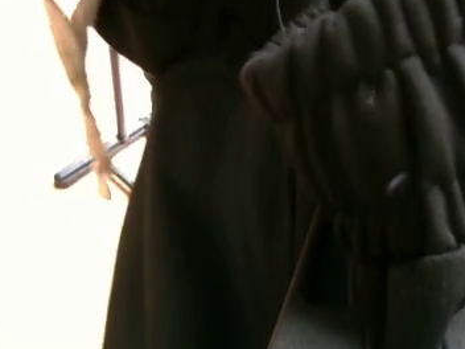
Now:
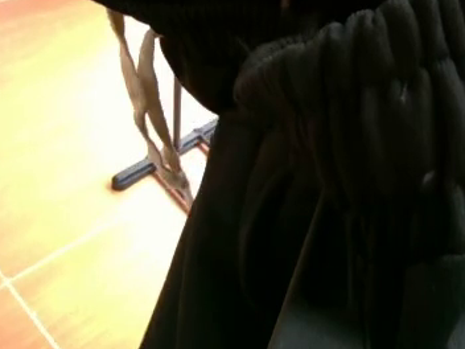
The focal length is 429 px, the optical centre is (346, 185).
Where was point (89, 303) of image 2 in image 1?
[40, 309]
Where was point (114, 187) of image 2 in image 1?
[56, 184]
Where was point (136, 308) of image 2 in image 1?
[93, 309]
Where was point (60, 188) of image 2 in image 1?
out of view
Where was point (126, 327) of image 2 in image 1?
[83, 329]
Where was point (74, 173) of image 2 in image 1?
[9, 173]
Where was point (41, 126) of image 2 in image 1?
out of view
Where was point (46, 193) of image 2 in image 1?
out of view
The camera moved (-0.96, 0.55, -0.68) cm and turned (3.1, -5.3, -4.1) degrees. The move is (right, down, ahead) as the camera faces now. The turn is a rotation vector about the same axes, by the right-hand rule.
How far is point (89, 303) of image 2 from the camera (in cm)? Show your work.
Same point in image 1: (40, 309)
Lens distortion: too large to triangulate
Estimated depth ≈ 97.7 cm
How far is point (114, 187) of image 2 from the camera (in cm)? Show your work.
Same point in image 1: (56, 184)
Lens distortion: small
With the camera's turn undone = (56, 184) rotated by (-3.1, 5.3, 4.1) degrees = (110, 188)
Disparity in x = 110 - 114 = -4 px, too small to triangulate
Estimated depth ≈ 113.3 cm
